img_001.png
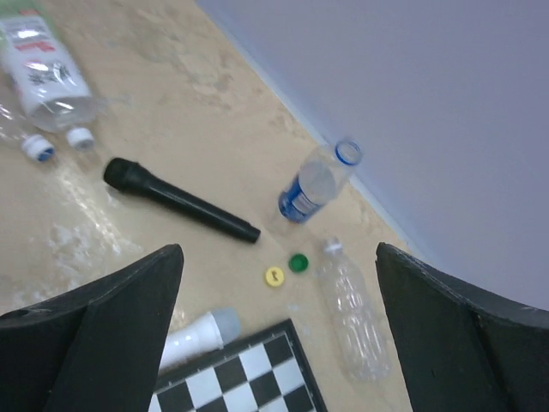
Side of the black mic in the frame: left.
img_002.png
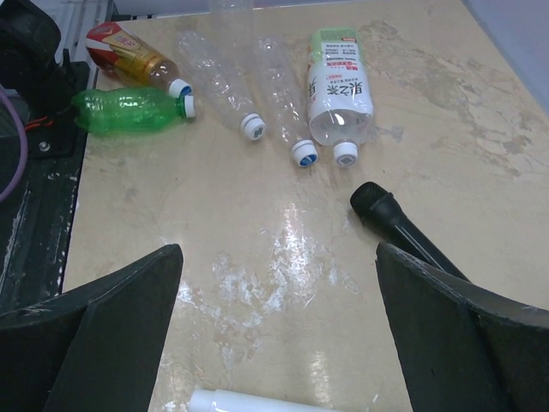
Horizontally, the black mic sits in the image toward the right.
